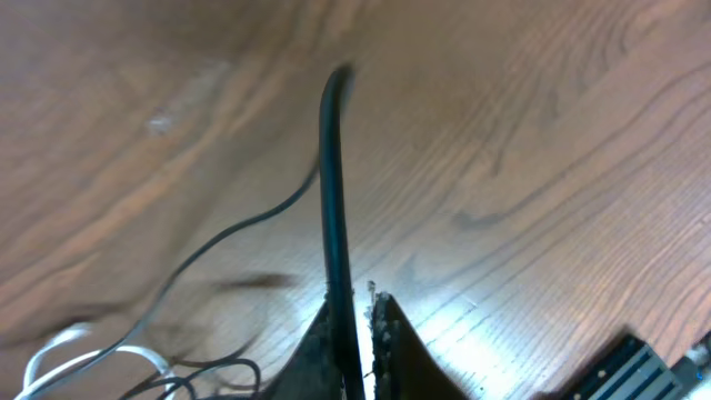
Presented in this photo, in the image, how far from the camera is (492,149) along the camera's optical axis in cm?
32.0

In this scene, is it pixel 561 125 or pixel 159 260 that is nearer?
pixel 159 260

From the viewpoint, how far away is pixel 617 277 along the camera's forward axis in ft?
1.120

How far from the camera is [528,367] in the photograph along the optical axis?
340 mm

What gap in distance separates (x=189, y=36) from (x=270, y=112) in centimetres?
8.7

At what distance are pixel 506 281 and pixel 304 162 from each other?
0.212m

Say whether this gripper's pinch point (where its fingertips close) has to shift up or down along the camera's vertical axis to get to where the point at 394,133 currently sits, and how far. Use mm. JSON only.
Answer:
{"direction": "up", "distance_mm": 90}

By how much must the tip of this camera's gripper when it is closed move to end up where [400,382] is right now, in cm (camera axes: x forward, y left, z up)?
(-4.0, -0.8, 0.6)

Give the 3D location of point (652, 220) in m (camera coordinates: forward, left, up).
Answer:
(0.341, -0.288, -0.021)

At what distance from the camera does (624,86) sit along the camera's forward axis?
32.8 centimetres

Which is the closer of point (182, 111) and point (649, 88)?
point (182, 111)

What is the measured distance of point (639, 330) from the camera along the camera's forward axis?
348 millimetres

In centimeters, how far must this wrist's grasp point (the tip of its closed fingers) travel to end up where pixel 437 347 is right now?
26.6

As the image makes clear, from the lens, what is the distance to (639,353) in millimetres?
328

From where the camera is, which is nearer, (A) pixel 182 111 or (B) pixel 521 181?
(A) pixel 182 111

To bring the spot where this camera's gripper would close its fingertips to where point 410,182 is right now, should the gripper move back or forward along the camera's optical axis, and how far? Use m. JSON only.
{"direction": "forward", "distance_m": 0.220}

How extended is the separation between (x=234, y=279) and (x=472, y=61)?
278 mm

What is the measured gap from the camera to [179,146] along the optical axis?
293 mm

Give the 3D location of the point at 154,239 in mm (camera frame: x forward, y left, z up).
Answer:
(297, 163, -34)

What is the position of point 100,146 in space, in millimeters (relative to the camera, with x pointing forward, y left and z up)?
(287, 202, 42)

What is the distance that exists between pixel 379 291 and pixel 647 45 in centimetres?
33.3

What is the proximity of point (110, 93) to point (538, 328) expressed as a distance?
425 millimetres

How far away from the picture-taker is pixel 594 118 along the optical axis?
0.328m

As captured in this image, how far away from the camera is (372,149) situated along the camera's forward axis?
30.9 cm

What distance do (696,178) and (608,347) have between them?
183 millimetres
